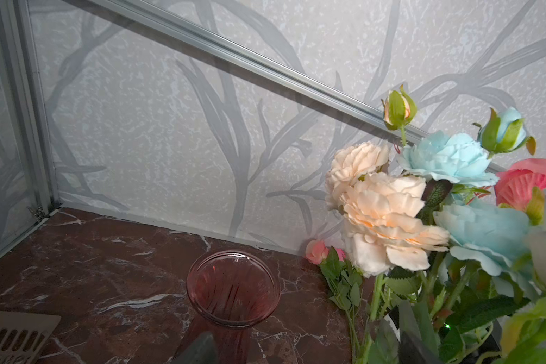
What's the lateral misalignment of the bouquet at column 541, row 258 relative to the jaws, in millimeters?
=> Right by 123 millimeters.
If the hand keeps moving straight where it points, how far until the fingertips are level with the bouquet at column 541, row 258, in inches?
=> 1.4 inches.
